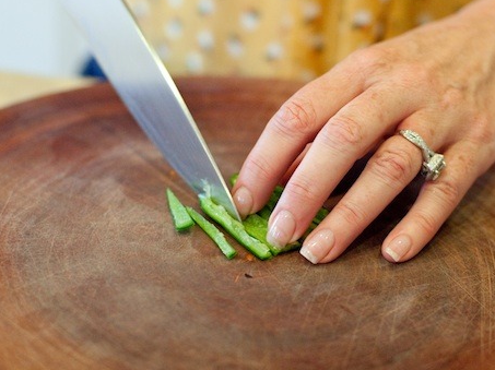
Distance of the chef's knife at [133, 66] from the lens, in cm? 62.5 cm
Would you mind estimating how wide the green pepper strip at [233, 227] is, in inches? 0.3 in
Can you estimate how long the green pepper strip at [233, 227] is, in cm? 4.5 cm
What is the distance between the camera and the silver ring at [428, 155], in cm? 57.8 cm
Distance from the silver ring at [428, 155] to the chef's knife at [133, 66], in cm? 16.6 cm
